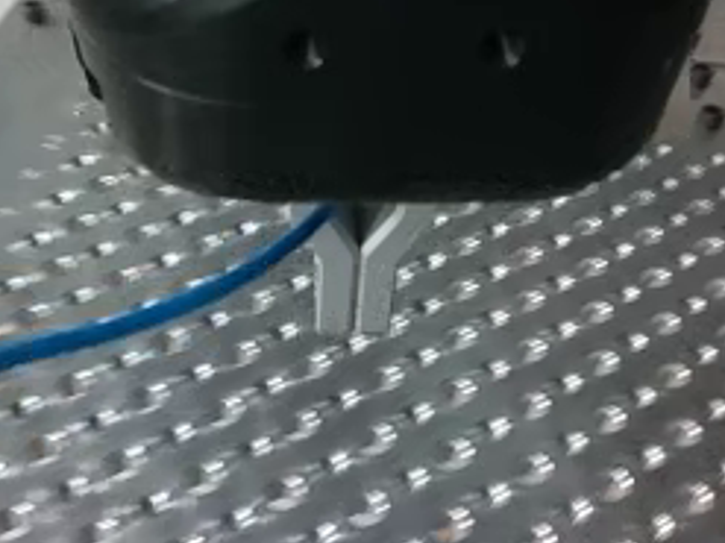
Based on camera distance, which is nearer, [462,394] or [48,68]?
[462,394]

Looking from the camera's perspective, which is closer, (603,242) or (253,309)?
(253,309)

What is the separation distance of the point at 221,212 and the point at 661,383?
14.1cm

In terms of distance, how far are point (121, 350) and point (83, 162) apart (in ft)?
0.287

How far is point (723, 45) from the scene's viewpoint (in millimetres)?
404

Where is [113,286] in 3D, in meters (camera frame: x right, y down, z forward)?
(-0.073, 0.004, 0.258)

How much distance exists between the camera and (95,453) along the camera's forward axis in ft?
0.706

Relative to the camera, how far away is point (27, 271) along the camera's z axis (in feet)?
0.837

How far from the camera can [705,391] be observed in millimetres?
258

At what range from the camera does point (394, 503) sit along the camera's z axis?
218 mm

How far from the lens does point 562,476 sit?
230 millimetres

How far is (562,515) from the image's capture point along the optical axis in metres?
0.222

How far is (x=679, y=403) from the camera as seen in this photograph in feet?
0.832

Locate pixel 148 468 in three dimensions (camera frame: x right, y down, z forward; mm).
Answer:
(-52, 48, 215)

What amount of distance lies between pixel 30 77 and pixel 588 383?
22.5 cm

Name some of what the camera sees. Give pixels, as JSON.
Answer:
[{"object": "cable", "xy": [24, 344]}]

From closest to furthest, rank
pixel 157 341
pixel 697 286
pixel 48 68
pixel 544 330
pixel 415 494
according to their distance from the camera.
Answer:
pixel 415 494 < pixel 157 341 < pixel 544 330 < pixel 697 286 < pixel 48 68

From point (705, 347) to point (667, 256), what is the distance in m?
0.038
